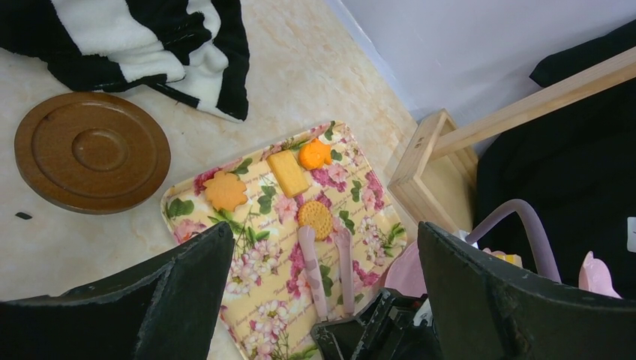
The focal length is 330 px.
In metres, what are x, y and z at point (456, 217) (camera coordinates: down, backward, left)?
(0.071, -0.630, -0.259)

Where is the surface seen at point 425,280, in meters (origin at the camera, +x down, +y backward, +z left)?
(0.041, -0.131, -0.041)

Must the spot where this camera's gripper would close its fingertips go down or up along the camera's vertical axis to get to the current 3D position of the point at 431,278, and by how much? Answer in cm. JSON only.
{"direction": "down", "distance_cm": 1.8}

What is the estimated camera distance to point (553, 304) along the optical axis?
0.057m

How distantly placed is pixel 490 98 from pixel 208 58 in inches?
20.67

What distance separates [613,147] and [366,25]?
46.6 cm

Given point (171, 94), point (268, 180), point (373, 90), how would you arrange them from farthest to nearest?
1. point (373, 90)
2. point (268, 180)
3. point (171, 94)

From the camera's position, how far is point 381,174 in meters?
0.531

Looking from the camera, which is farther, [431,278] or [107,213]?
[107,213]

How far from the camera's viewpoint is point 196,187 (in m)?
0.319

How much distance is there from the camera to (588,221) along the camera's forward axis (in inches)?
19.51

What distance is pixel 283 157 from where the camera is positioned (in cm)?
39.5

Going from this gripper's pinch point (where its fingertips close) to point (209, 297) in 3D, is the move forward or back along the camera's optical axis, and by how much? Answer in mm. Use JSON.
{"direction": "back", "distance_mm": 33}

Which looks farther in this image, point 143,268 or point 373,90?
point 373,90

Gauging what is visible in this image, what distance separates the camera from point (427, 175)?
2.007 ft

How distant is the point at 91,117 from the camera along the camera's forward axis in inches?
10.97

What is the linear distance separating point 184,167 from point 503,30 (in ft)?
1.808

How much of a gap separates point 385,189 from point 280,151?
0.205m

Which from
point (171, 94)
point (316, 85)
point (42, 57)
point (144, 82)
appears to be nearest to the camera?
point (42, 57)

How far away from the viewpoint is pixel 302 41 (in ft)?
1.696

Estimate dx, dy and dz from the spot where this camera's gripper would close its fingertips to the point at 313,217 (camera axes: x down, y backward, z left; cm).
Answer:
(2.6, -24.4, 1.2)

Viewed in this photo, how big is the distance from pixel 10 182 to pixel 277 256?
0.757 feet

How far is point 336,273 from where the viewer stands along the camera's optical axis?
39.9 cm

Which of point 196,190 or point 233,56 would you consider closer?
point 196,190

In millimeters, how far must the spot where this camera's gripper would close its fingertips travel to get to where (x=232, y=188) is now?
208

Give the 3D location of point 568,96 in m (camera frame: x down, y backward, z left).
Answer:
(-0.108, -0.412, -0.315)

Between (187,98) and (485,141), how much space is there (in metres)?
0.573
